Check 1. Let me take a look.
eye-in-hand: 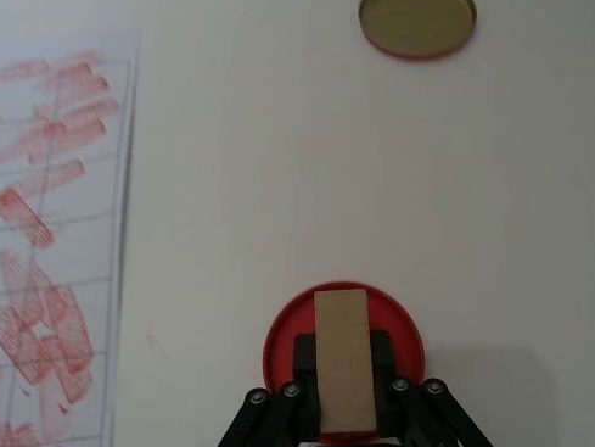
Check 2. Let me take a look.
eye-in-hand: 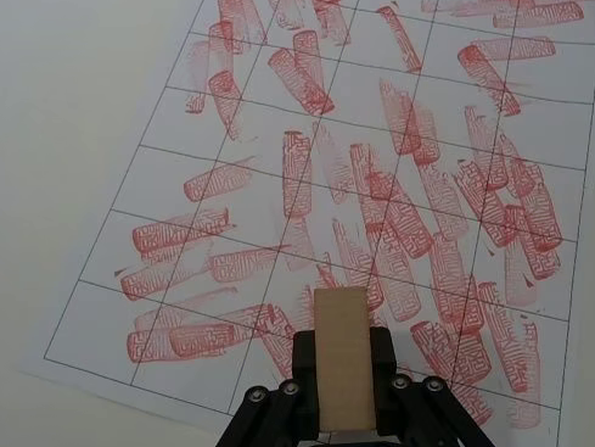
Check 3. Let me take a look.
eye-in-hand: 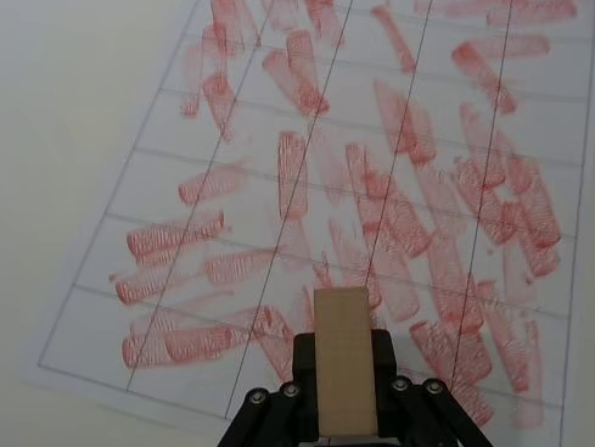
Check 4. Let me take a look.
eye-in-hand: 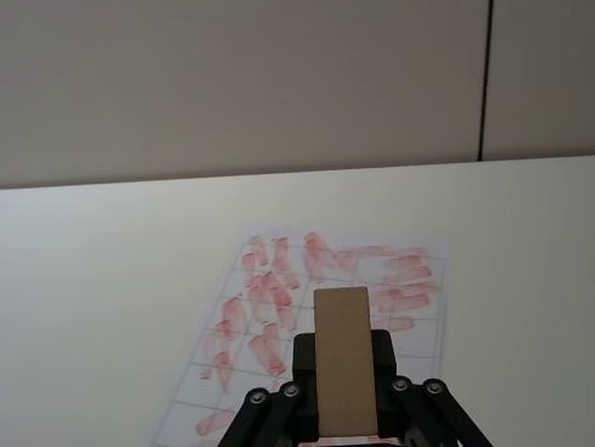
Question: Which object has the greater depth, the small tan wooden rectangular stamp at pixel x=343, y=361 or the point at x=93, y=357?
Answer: the point at x=93, y=357

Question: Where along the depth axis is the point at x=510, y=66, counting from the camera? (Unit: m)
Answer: about 0.430 m

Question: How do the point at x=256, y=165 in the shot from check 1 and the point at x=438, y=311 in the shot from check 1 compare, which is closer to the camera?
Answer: the point at x=438, y=311 in the shot from check 1

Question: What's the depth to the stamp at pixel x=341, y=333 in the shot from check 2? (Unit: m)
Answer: about 0.155 m

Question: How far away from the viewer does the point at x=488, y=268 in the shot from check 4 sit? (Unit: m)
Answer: about 0.395 m

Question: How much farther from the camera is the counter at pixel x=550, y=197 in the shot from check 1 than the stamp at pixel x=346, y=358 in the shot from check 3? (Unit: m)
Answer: 0.064 m

